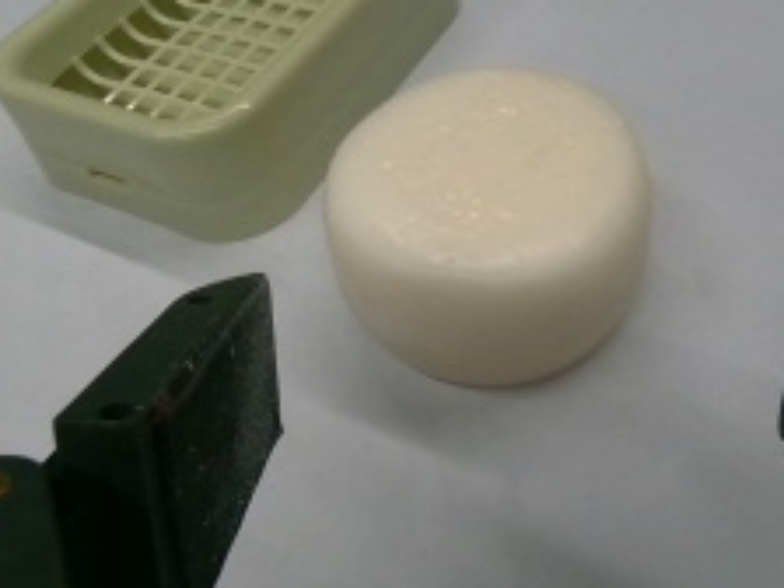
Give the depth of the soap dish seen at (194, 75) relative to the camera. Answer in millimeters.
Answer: Approximately 211 millimeters
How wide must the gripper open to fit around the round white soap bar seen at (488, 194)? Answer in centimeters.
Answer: Approximately 5.9 centimeters
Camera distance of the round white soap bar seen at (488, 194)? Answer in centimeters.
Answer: Approximately 14.2 centimeters
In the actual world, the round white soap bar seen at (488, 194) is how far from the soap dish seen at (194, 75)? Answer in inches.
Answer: Approximately 4.5 inches
